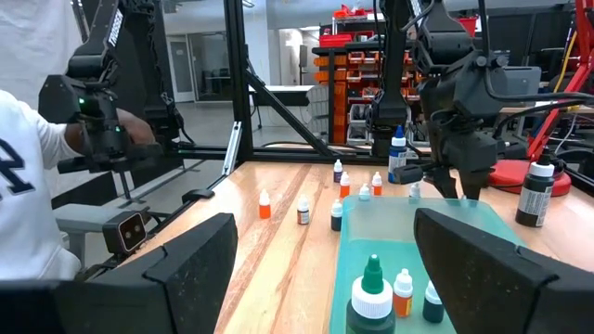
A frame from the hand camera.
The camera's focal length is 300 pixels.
- Which way is the small orange bottle seen at (264, 199) from the gripper, left or right?
- left
- Is it a move to the right to line the TCP up with the white cap seen at (403, 284)? Reply YES or NO.
- YES
- How far ahead of the fingertips is the small orange bottle seen at (264, 199), measured along the gripper's pointing direction? No need to be exact. Say it as you would aloud.
- thirty-five centimetres
- What forward advance puts the fingertips level with the white cap seen at (403, 284)? No need to be exact. Say it as you would aloud.
- fourteen centimetres
